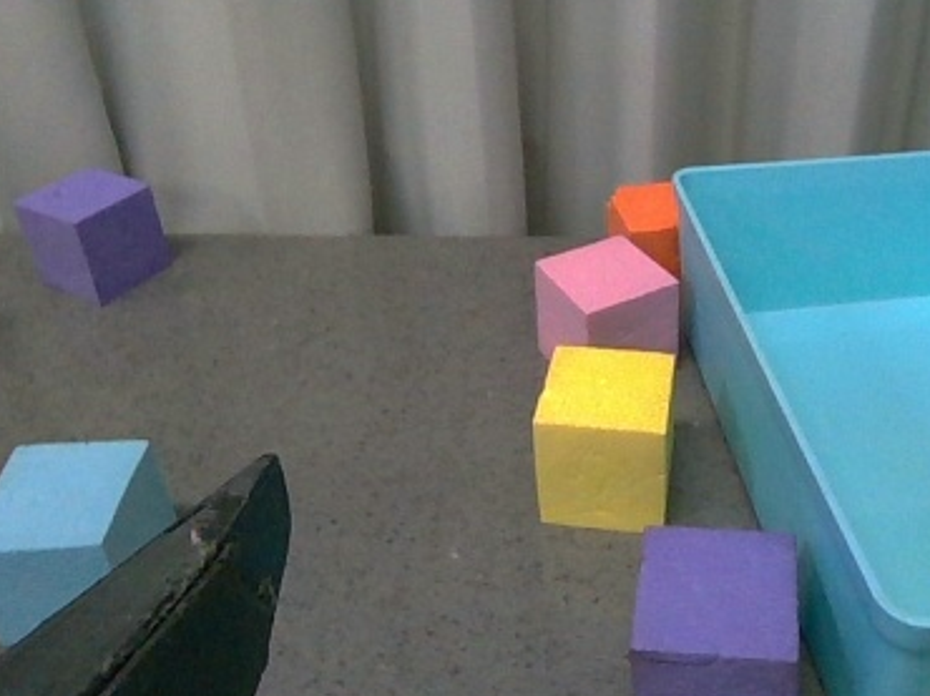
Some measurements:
gripper lateral delta to the yellow cube: Left by 0.6cm.
axial distance tip to the yellow cube: 26.0cm.
